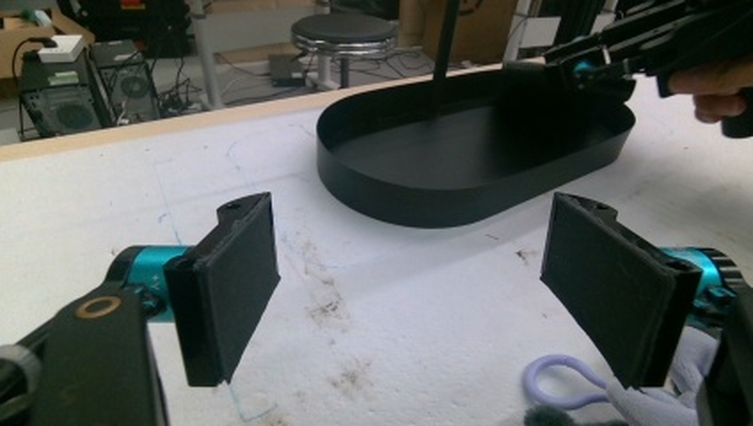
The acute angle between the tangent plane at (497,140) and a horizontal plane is 1°.
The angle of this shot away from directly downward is 52°.
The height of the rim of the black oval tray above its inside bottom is 2.9 centimetres.
